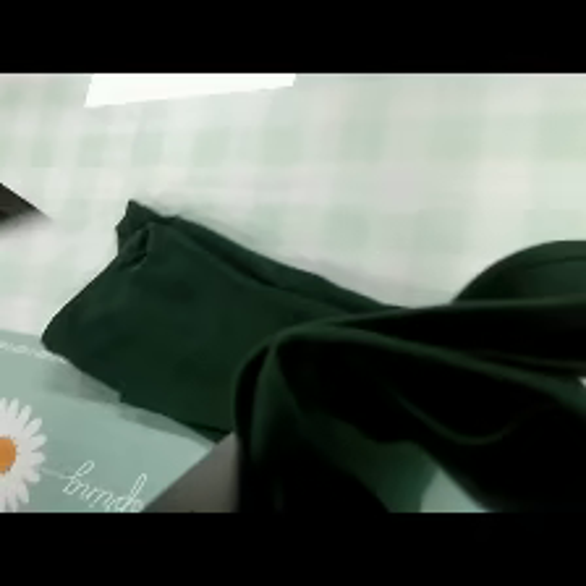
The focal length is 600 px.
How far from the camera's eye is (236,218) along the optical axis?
55.3cm

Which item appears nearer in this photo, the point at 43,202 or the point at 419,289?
the point at 419,289

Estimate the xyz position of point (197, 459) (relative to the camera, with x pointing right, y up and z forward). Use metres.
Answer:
(-0.050, -0.117, 0.526)

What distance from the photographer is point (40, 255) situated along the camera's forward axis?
66.9 centimetres

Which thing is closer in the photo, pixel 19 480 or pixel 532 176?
pixel 532 176

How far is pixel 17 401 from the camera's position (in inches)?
25.40

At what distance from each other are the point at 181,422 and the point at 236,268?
0.15 meters

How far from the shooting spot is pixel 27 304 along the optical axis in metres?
0.67

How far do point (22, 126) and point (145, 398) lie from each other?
1.305 feet

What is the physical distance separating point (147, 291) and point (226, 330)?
0.322ft

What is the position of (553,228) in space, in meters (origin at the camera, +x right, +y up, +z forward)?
(0.210, 0.068, 0.422)

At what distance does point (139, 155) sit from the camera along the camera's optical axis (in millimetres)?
629

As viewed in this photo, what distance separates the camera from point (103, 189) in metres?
0.64

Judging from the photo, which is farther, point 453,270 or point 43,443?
point 43,443

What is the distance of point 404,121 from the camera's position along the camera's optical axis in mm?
495

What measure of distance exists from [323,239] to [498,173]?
5.61 inches

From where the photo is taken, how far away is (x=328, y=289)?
0.49 meters

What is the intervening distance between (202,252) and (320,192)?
4.90 inches

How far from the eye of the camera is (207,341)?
1.779 feet

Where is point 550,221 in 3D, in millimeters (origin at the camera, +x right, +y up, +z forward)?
(209, 74, 424)

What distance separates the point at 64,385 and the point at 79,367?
0.101 feet
